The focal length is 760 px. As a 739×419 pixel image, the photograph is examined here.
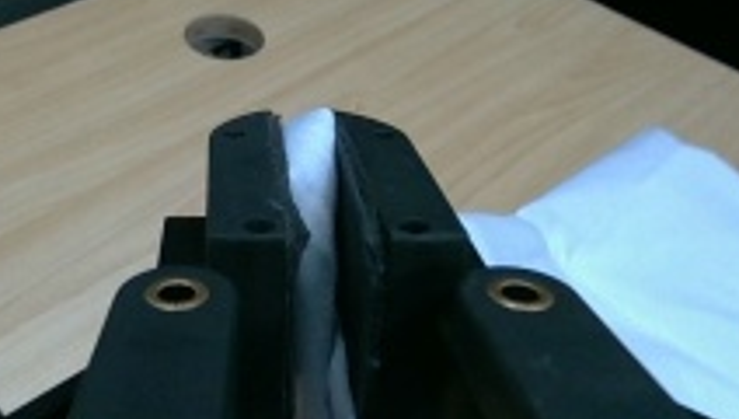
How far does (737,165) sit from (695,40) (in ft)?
2.08

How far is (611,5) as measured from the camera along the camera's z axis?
1092 mm

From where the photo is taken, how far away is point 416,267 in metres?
0.08

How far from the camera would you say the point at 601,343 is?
0.230 feet

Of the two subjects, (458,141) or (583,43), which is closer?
(458,141)

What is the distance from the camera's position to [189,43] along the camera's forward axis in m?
0.44

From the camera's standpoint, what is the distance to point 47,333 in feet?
0.94

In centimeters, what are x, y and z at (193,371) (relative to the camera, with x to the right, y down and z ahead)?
(-1.5, 1.3, 6.2)

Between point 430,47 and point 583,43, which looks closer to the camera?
point 430,47

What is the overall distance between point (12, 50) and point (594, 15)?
394 millimetres

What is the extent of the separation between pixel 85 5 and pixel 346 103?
0.18 m

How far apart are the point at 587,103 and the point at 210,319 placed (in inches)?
17.38

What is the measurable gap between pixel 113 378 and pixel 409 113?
1.260 feet

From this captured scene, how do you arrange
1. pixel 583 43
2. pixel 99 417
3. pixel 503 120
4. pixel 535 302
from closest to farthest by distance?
pixel 99 417, pixel 535 302, pixel 503 120, pixel 583 43

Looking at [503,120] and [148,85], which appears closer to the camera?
[148,85]

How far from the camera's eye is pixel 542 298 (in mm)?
77

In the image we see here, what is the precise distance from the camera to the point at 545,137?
44.6 centimetres

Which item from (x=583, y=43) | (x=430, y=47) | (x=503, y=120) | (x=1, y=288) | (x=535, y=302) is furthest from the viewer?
(x=583, y=43)

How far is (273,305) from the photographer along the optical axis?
80mm

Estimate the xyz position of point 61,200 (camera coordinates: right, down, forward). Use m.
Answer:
(-0.143, -0.004, 0.334)

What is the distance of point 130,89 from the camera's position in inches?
15.72

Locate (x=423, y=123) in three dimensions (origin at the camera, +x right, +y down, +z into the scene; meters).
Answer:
(0.028, -0.048, 0.431)
